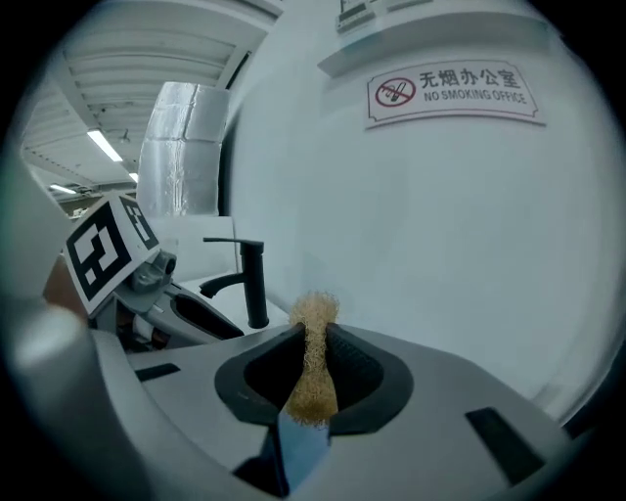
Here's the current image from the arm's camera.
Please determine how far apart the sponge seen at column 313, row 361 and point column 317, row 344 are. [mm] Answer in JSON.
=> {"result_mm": 17}
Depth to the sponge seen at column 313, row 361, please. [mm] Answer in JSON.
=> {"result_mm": 98}
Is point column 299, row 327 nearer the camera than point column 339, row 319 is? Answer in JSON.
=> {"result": true}
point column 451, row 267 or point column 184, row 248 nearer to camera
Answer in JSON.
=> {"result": "point column 451, row 267"}
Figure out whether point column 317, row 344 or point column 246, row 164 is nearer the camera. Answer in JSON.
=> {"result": "point column 317, row 344"}
